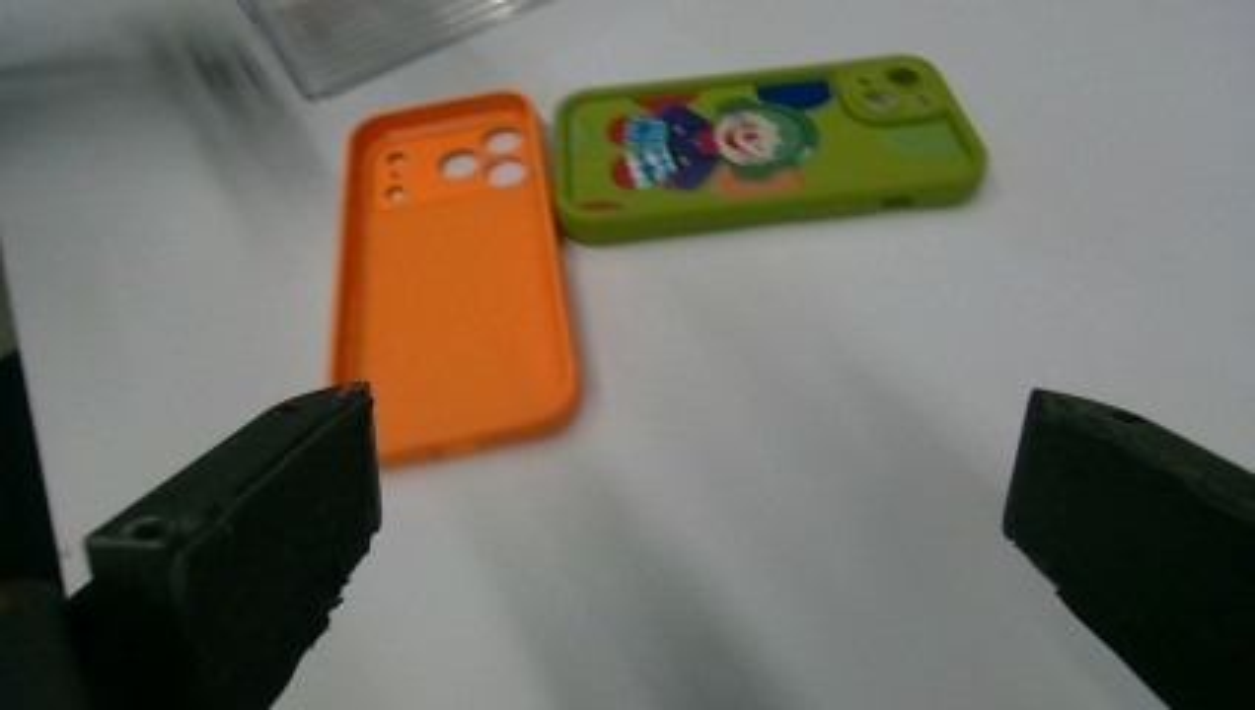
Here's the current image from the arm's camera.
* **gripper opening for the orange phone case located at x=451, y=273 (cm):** 8
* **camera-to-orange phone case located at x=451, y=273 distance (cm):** 23
